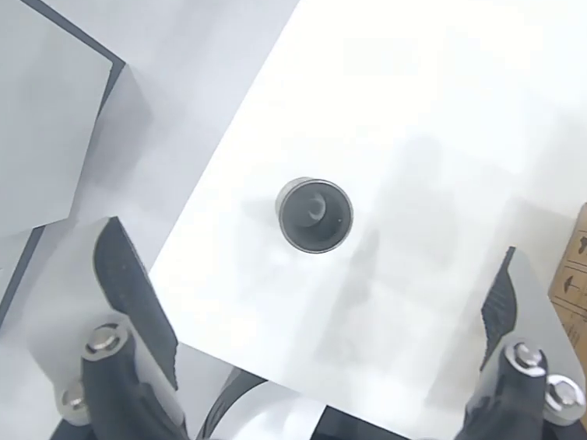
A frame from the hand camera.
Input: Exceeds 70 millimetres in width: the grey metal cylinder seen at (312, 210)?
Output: No
